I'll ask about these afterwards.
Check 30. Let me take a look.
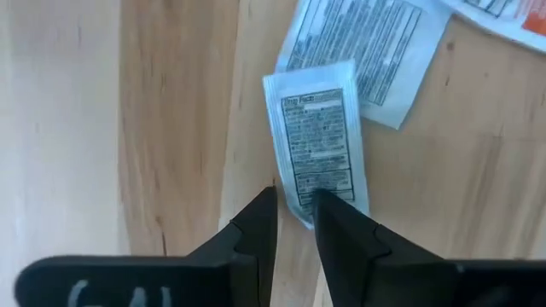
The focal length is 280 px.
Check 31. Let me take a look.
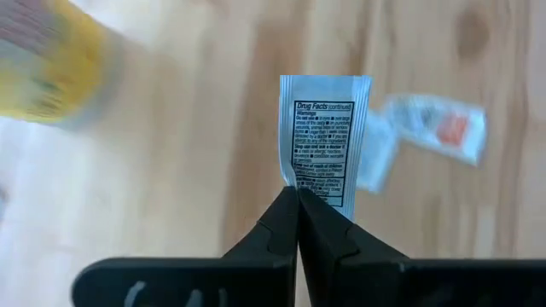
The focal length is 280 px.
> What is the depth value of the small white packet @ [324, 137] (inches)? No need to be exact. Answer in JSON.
{"value_in": 4}
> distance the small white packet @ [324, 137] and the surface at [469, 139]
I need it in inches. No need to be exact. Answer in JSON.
{"value_in": 5}
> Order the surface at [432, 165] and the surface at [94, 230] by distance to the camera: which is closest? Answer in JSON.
{"value": "surface at [432, 165]"}
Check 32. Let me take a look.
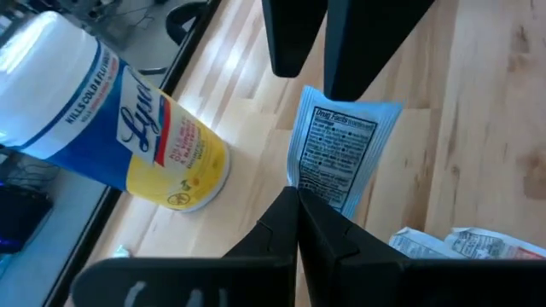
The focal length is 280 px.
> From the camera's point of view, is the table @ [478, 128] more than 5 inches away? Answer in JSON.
{"value": true}
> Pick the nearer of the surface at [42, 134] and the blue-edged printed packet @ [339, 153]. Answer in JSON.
{"value": "blue-edged printed packet @ [339, 153]"}
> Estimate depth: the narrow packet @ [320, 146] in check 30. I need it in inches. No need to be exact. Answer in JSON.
{"value_in": 4}
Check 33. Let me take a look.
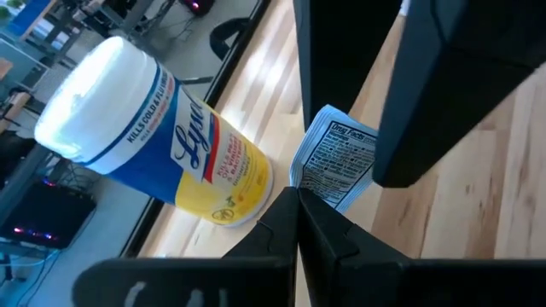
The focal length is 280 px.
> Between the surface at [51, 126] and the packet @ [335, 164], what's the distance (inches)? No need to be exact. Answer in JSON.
{"value_in": 8}
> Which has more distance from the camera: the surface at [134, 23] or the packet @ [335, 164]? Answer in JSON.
{"value": "surface at [134, 23]"}
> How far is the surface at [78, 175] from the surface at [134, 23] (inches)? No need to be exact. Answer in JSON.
{"value_in": 73}
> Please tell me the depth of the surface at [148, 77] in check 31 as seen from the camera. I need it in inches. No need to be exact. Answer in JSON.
{"value_in": 9}
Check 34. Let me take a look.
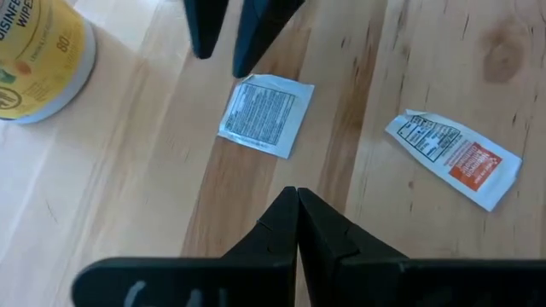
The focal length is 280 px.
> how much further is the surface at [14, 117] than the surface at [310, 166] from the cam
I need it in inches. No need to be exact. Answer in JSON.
{"value_in": 2}
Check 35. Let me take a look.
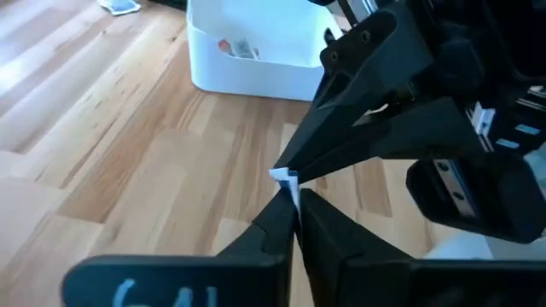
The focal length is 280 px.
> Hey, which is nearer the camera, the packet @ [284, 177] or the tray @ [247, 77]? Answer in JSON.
{"value": "packet"}
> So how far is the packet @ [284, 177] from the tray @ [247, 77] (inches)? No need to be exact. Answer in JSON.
{"value_in": 10}
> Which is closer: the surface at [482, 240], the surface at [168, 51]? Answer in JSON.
{"value": "surface at [482, 240]"}
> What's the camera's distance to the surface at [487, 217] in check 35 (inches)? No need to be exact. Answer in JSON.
{"value_in": 6}
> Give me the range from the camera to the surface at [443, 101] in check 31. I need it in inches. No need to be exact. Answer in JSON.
{"value_in": 7}
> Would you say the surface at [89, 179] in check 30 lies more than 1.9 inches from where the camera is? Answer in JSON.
{"value": true}
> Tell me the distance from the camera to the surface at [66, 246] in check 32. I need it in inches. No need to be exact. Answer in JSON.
{"value_in": 78}
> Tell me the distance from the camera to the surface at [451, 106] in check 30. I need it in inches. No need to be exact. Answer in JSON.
{"value_in": 4}
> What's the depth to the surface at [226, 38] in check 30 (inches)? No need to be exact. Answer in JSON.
{"value_in": 4}
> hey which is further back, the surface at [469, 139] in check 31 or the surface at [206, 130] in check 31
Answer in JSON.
{"value": "surface at [206, 130] in check 31"}
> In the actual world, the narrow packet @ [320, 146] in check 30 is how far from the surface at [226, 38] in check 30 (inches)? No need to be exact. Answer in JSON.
{"value_in": 2}
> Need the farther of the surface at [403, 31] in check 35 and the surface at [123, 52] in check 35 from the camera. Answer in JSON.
{"value": "surface at [123, 52] in check 35"}
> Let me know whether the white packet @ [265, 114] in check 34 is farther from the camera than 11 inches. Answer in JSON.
{"value": false}
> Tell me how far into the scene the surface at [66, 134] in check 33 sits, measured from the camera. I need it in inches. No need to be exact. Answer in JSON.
{"value_in": 7}
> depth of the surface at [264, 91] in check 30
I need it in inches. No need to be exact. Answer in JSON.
{"value_in": 4}
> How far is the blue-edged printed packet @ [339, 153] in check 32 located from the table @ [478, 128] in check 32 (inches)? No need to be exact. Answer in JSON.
{"value_in": 8}
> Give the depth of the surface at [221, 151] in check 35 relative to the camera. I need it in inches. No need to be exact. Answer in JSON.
{"value_in": 12}
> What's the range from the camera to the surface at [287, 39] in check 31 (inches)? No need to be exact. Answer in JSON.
{"value_in": 8}
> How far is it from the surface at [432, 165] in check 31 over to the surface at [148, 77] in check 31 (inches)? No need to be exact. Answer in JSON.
{"value_in": 9}
